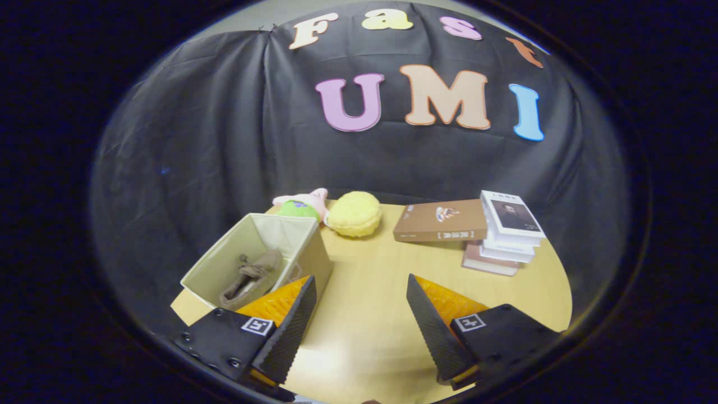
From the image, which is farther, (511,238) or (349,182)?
(349,182)

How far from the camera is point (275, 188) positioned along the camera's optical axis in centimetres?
94.1

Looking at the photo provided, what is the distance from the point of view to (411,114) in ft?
1.988

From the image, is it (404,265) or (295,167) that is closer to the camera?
(404,265)

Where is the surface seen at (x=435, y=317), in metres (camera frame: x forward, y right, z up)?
(0.078, 0.039, -0.068)

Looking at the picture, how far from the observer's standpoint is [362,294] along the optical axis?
1.162 feet

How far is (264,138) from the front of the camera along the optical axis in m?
0.792

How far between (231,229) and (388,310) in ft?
1.263

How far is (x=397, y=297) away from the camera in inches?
13.37

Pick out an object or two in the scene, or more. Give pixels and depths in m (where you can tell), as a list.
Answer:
- brownish shoe (252,278)
- table (370,314): 0.309 m
- beige fabric storage box (305,247): 0.284 m
- brown book (440,221): 0.451 m
- yellow round plush (354,213): 0.486 m

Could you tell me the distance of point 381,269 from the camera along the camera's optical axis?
41.2cm

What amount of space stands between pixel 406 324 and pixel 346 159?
0.743 m

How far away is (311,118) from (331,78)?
239mm

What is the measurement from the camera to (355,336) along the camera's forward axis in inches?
10.40

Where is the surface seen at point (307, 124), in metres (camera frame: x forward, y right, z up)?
(0.752, -0.266, 0.459)

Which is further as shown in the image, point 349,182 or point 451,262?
point 349,182

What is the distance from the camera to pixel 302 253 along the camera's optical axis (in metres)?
0.269

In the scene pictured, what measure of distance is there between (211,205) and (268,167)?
387 millimetres
